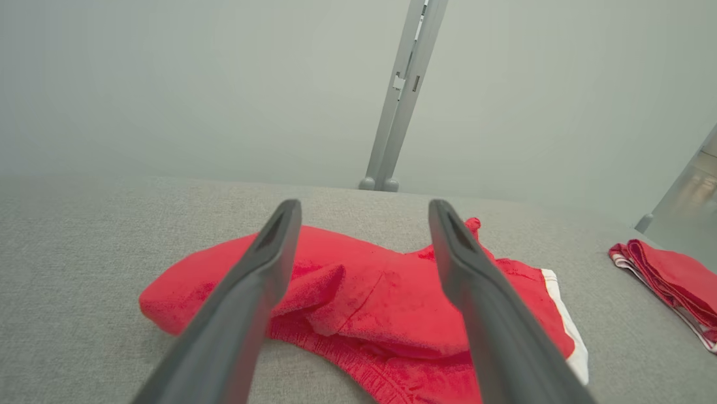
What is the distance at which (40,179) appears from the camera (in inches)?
13.90

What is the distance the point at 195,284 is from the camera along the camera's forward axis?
195 mm

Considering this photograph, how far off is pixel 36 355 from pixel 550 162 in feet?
3.506

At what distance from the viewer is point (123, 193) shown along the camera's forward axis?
35.2 cm

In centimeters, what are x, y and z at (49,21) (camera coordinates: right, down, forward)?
(-51.6, -30.2, 48.5)

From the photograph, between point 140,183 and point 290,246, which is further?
point 140,183

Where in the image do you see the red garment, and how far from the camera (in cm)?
[381, 307], 21.5 cm

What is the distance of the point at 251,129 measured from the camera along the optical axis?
2.179 feet

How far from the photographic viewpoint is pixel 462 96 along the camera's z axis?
0.740m

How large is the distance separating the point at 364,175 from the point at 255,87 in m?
0.321

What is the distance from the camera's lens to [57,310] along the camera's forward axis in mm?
218

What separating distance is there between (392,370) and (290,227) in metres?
0.168

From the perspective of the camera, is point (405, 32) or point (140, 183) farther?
point (405, 32)

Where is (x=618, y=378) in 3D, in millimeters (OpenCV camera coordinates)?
(233, 158, 280)

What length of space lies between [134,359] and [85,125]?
59.1 centimetres

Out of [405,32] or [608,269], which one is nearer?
[608,269]

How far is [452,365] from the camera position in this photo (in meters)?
0.227

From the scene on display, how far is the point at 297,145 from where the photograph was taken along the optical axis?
707 millimetres
